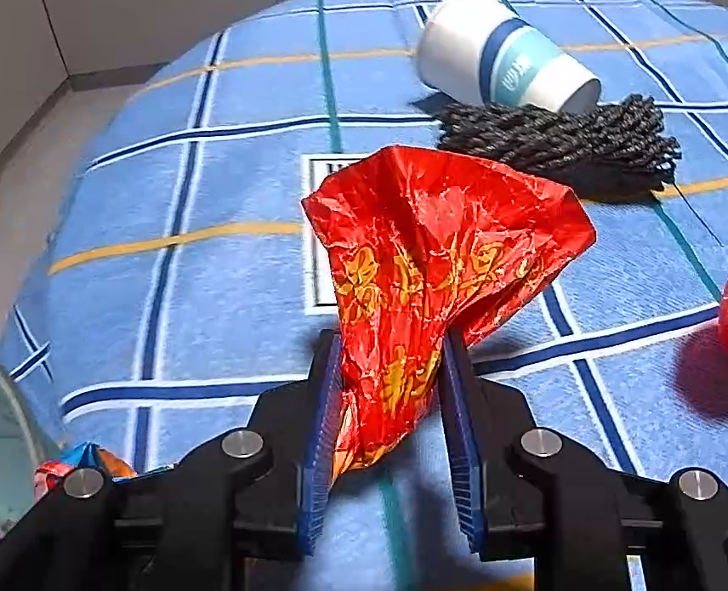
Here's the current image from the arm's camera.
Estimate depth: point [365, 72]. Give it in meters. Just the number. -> 0.312
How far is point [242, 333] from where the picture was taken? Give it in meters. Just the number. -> 0.192
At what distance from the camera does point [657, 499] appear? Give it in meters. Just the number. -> 0.072
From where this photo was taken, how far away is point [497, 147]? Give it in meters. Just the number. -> 0.196
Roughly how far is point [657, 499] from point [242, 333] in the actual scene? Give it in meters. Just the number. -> 0.153
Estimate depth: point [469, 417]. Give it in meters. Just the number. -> 0.091
